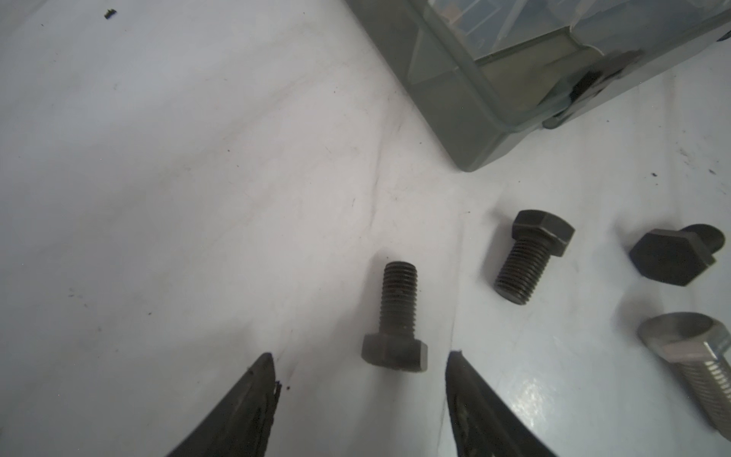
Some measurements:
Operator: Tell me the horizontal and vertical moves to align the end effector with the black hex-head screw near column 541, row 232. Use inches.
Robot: The offset is 3.1 inches right and 1.3 inches up.
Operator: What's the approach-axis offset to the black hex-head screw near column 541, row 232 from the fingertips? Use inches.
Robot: Looks like 1.5 inches.
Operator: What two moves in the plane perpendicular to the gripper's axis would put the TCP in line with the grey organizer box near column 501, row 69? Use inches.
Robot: In the tool frame, pointing the fingers straight at the grey organizer box near column 501, row 69 calls for a shift of 3.7 inches right and 3.8 inches up.
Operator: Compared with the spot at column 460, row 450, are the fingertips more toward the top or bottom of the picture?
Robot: The fingertips are closer to the top edge than the spot at column 460, row 450.
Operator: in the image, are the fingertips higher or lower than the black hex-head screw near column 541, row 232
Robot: In the image, the fingertips appear lower than the black hex-head screw near column 541, row 232.
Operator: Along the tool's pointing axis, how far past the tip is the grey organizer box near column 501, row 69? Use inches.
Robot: Something like 5.3 inches.
